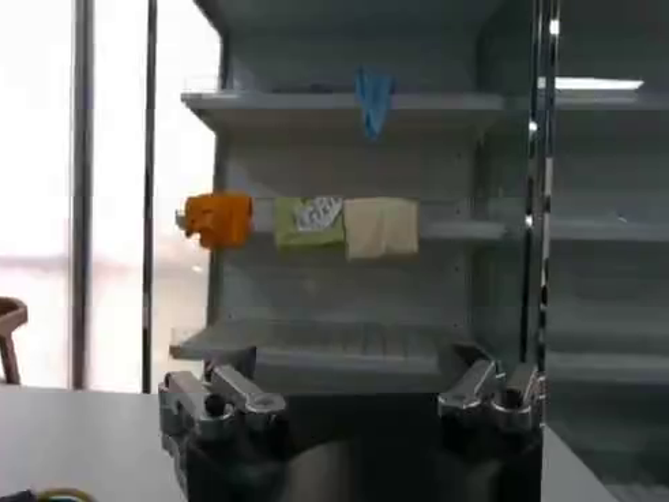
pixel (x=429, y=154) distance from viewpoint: 5.2 feet.
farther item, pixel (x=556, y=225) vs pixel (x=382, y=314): Pixel (x=382, y=314).
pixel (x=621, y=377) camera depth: 3.8 feet.
